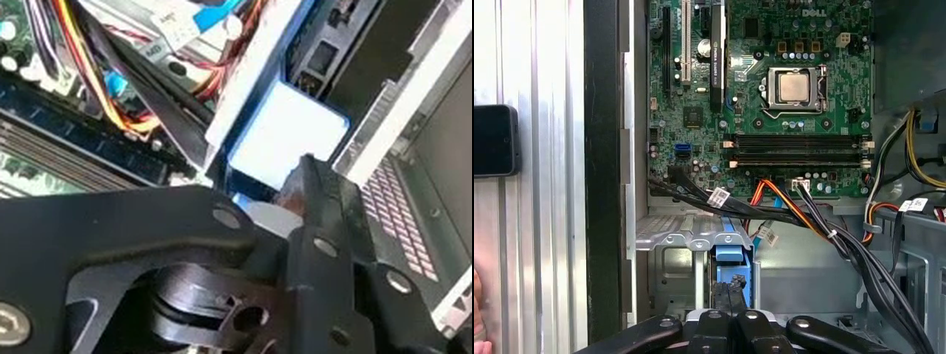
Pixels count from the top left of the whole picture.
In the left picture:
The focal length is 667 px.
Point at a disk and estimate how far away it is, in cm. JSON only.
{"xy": [281, 131], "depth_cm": 17.4}
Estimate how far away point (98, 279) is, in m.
0.092
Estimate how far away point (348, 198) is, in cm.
15.2
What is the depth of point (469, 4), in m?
0.161
